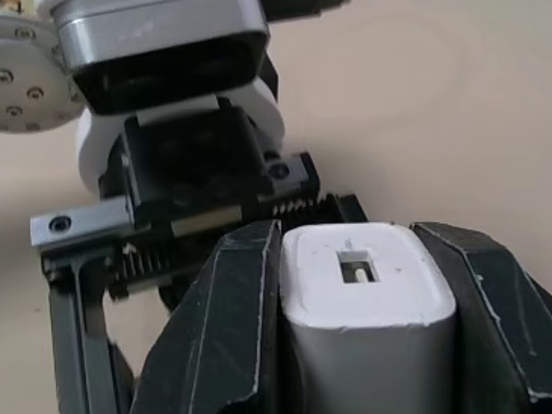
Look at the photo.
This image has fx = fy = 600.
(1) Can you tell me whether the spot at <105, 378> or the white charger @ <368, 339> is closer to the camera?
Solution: white charger @ <368, 339>
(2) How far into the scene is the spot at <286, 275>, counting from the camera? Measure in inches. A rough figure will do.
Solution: 3
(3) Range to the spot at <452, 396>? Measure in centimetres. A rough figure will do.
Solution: 7
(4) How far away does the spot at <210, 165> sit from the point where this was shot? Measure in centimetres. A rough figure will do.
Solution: 16
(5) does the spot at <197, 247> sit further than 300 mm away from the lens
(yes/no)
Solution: No.
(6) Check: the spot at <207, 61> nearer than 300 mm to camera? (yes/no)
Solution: Yes.
